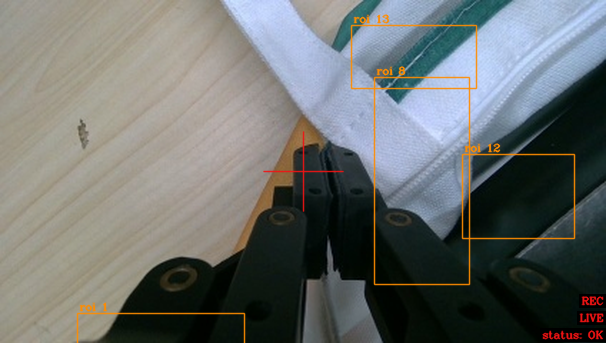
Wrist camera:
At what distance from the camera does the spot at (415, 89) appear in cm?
12.0 cm
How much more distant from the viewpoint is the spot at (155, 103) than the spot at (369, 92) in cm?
5.3 cm
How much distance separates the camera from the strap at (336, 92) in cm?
11.3 cm
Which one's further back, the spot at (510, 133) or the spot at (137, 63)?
the spot at (137, 63)
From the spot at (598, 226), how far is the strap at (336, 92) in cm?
10.5 cm
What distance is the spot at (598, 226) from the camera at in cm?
11.0 cm
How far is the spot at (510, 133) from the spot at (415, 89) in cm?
4.0 cm
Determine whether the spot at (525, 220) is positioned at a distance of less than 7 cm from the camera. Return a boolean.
false
